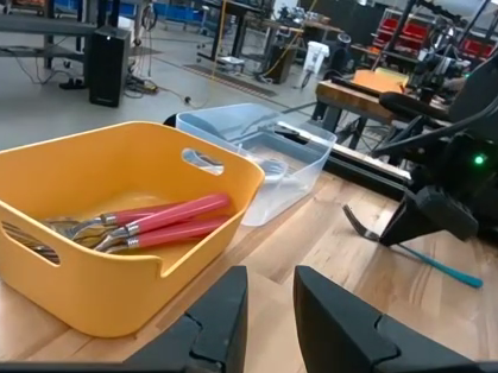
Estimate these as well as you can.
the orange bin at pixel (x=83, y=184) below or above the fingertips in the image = above
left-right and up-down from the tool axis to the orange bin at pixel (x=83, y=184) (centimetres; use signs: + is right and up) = (-14.6, -3.2)
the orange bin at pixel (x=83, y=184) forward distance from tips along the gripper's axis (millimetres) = 226
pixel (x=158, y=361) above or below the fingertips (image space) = below
